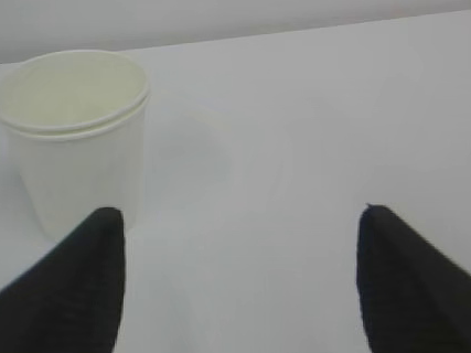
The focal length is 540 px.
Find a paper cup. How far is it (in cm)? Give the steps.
Pixel: (75, 139)
Endpoints: (14, 159), (144, 119)
Span in pixels = √((144 − 14)² + (159 − 119)²) = 136 px
Real span ≈ 6.4 cm
Distance from the camera = focal length × real span ÷ span in pixels = 540 × 6.4 ÷ 136 = 25.4 cm
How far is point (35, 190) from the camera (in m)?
0.270
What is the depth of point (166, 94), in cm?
41.7
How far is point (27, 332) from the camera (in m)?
0.072
